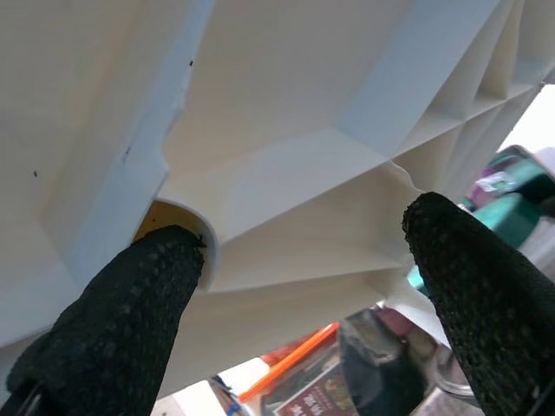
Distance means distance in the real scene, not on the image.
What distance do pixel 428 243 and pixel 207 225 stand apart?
0.183ft

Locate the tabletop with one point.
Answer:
(286,113)

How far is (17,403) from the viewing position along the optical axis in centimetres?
5.2

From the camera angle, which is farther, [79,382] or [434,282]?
[434,282]

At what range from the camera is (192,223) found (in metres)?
0.094

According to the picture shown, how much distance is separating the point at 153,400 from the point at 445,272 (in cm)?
7.0

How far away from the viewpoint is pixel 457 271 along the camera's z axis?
76mm

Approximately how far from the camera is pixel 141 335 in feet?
0.215

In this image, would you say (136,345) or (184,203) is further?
(184,203)

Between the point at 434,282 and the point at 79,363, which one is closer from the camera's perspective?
the point at 79,363

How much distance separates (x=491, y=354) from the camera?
0.214ft

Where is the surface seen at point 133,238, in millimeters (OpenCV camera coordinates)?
(-35, 8, 84)

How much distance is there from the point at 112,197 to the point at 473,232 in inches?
3.29

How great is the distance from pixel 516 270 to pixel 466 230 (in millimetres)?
14

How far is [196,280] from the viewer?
9.3 cm

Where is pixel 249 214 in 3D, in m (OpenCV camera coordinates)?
(-0.009, 0.002, 0.103)

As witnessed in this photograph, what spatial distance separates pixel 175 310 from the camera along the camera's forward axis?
0.265ft

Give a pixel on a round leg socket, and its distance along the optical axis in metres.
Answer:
(169, 221), 0.092 metres

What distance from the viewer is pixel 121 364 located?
60 millimetres
